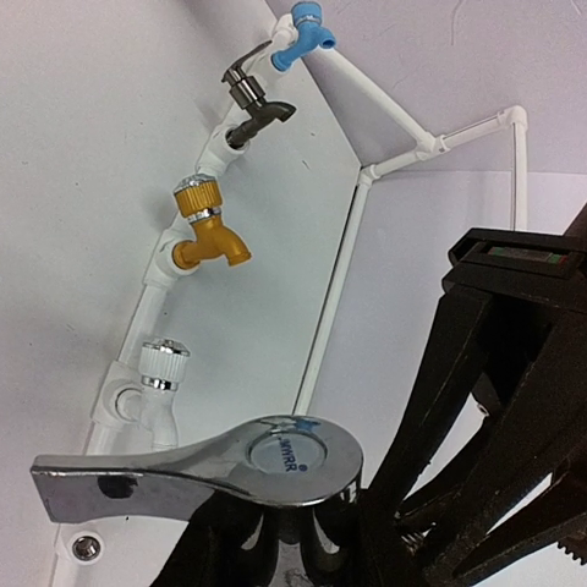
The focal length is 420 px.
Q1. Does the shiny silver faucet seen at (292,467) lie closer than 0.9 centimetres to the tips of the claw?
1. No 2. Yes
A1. 1

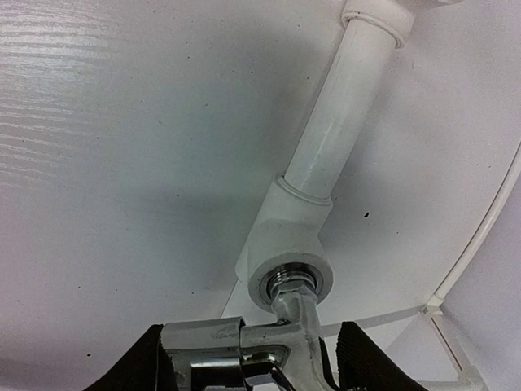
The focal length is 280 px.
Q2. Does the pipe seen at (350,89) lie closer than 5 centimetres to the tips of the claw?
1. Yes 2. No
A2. 2

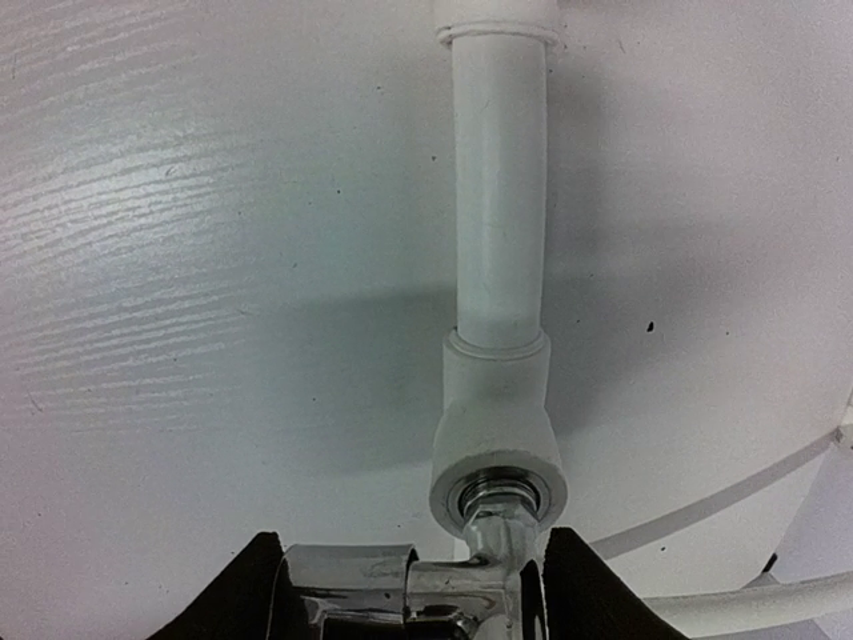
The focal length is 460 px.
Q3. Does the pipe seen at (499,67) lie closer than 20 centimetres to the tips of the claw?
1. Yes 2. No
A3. 1

